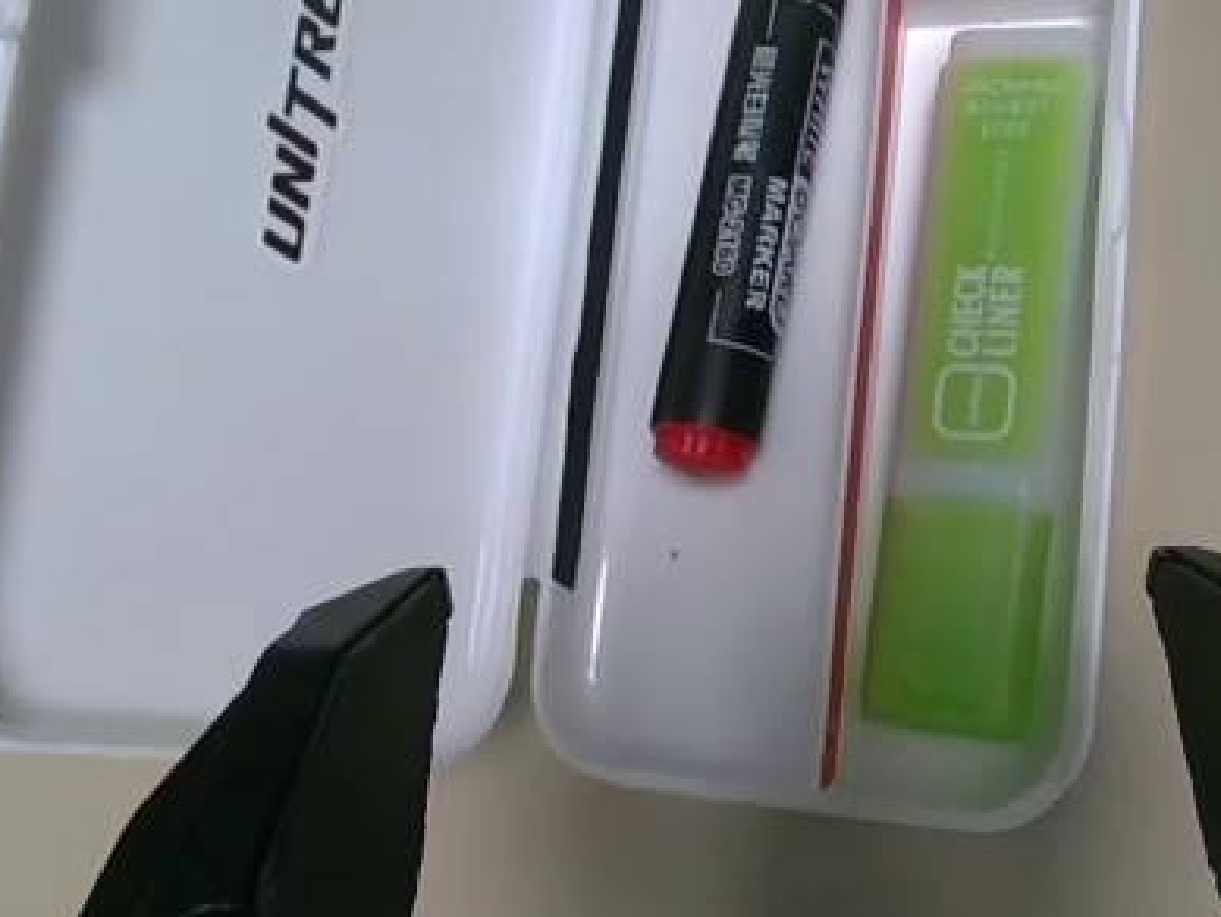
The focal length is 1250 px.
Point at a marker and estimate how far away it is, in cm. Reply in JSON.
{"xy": [739, 284], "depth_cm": 19.5}
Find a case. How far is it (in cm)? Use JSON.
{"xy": [346, 83], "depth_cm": 18.6}
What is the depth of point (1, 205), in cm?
15.3
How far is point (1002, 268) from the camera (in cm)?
18.7
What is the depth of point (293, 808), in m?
0.085
